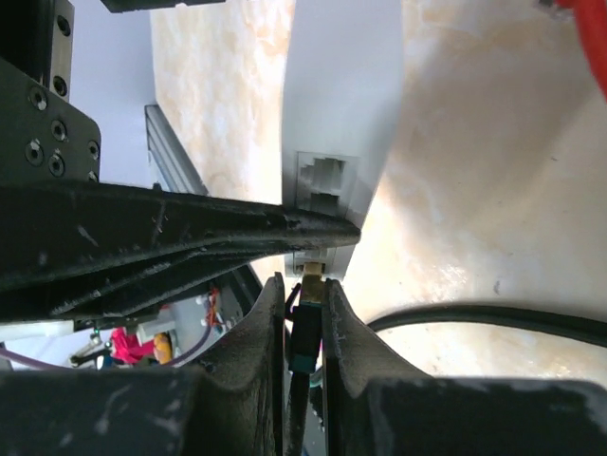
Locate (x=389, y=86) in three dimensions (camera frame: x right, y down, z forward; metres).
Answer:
(0.016, -0.027, 0.078)

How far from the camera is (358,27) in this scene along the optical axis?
7.8 cm

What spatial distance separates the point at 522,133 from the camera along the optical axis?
12.6cm

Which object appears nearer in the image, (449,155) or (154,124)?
(449,155)

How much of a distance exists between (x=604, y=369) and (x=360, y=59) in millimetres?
116

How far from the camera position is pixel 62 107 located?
116mm

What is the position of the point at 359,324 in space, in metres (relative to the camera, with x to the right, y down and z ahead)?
(0.014, 0.024, 0.100)

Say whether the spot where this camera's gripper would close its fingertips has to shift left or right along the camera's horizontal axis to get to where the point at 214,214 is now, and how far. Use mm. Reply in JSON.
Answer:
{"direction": "left", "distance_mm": 20}

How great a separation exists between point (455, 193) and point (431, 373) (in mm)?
88

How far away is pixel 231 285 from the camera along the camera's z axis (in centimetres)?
40.5

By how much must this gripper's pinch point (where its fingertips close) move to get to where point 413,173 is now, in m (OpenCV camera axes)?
(0.045, -0.045, 0.023)

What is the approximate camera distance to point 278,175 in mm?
287

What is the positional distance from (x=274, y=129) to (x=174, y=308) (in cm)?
56.5

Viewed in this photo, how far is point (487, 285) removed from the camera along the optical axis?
15.0cm

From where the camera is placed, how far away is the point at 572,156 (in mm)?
114

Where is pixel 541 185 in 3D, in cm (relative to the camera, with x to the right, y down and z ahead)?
(7.4, -1.3, 12.4)

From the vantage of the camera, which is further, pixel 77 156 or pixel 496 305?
pixel 496 305

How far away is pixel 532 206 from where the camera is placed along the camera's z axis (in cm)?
12.8

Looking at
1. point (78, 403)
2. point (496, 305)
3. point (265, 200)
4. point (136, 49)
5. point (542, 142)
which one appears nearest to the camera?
point (78, 403)

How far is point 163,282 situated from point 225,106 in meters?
0.26

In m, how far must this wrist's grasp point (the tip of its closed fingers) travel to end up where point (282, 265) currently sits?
0.17

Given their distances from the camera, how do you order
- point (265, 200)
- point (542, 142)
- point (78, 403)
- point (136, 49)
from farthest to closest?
point (136, 49) > point (265, 200) > point (542, 142) > point (78, 403)

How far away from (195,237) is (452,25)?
0.385ft

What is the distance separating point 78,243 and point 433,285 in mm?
143

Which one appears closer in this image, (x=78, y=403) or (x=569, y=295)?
(x=78, y=403)

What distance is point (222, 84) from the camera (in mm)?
344

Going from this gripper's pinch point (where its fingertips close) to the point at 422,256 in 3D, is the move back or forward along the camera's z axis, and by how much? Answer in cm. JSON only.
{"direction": "forward", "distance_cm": 2.9}
